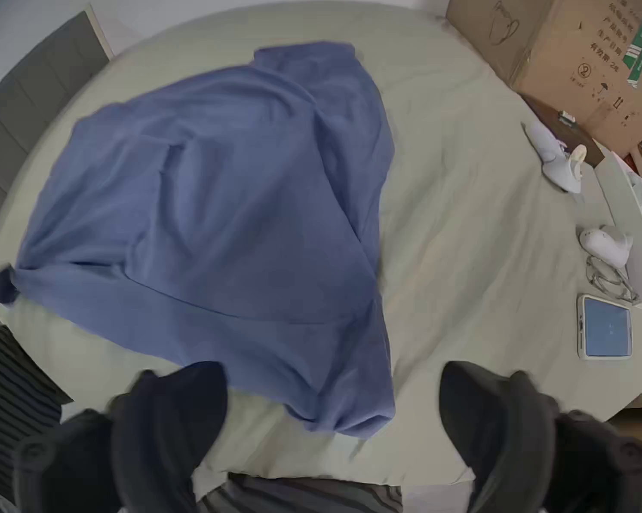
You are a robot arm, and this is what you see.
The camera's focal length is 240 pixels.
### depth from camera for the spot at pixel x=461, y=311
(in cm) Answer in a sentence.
The distance between the lens and the spot at pixel x=461, y=311 is 17.4 cm.

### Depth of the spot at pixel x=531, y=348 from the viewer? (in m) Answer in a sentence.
The spot at pixel x=531, y=348 has a depth from the camera of 0.156 m.

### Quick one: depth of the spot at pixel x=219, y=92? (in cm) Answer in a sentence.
From the lens, the spot at pixel x=219, y=92 is about 26.5 cm away.

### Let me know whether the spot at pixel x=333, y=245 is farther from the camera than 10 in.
no

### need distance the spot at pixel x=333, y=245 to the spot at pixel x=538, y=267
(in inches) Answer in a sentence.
The distance separating the spot at pixel x=333, y=245 and the spot at pixel x=538, y=267 is roughly 8.4 in.

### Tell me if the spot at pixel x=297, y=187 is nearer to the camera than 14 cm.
no

